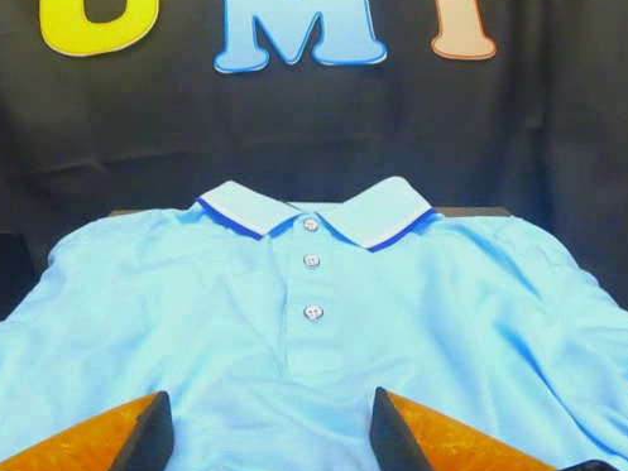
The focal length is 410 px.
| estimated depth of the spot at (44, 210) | 31.1 inches |
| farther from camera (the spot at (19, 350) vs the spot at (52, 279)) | The spot at (52, 279) |
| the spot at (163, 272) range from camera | 9.0 inches |
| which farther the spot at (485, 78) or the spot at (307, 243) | The spot at (485, 78) |
